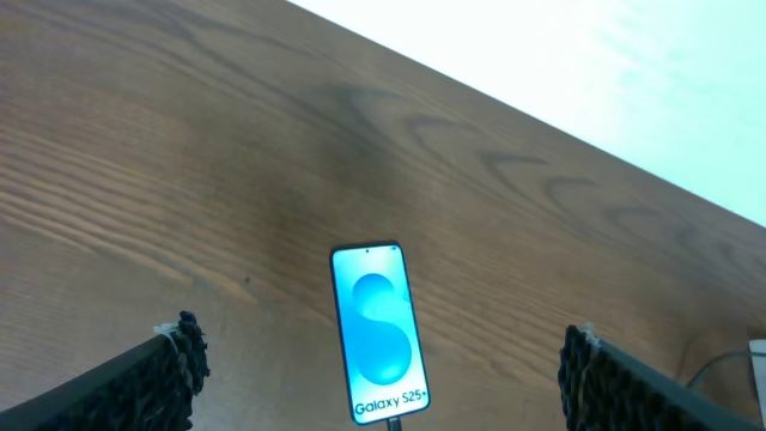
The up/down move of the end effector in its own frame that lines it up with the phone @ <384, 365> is 0.21m down.
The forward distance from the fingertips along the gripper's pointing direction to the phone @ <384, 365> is 0.19m.
